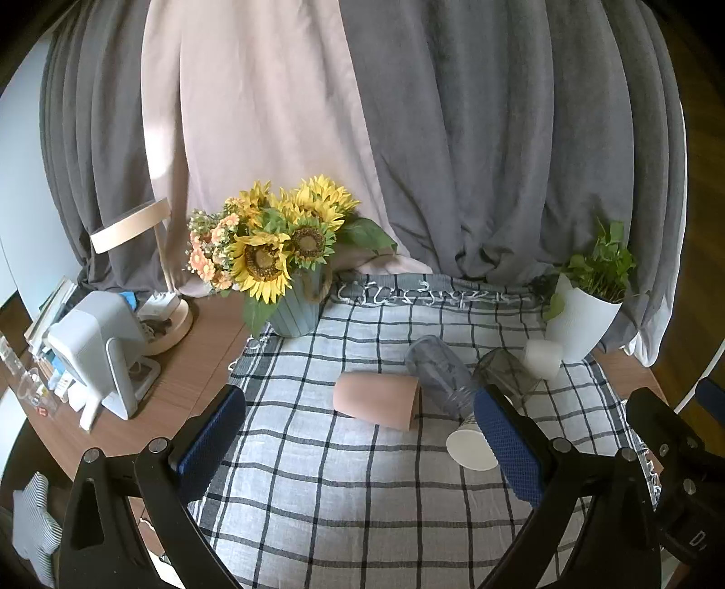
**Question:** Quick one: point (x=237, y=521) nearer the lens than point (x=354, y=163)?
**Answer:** Yes

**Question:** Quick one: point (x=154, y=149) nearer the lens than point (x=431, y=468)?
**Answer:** No

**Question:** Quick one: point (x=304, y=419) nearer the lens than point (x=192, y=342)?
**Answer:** Yes

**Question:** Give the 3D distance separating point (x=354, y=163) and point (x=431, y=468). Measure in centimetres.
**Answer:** ~51 centimeters

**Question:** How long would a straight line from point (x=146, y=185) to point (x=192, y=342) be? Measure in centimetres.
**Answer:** ~42 centimeters

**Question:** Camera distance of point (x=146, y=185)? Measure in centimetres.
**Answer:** ~50 centimeters

